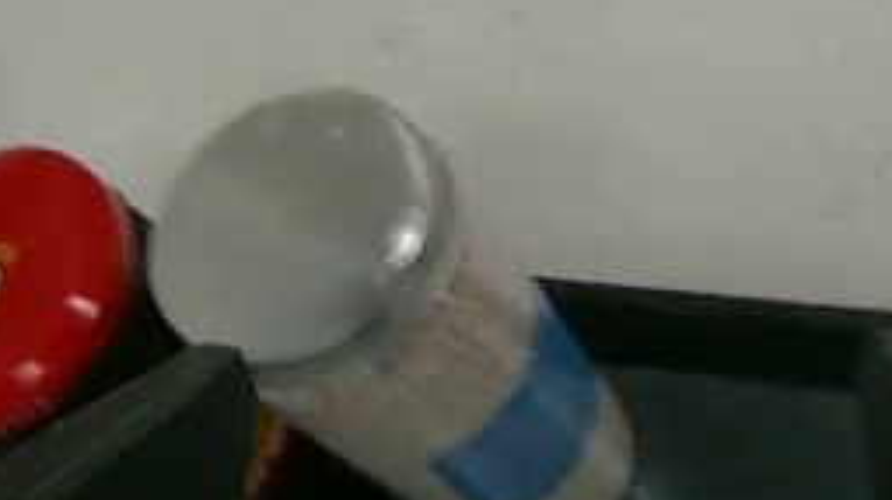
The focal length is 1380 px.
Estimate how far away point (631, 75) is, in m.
0.434
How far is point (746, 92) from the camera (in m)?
0.420
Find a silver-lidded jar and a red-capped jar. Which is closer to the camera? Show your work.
Silver-lidded jar: at (320, 246), depth ≈ 25.0 cm
Red-capped jar: at (1, 309), depth ≈ 28.1 cm
Depths: 25.0 < 28.1
Answer: silver-lidded jar
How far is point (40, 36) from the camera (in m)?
0.512
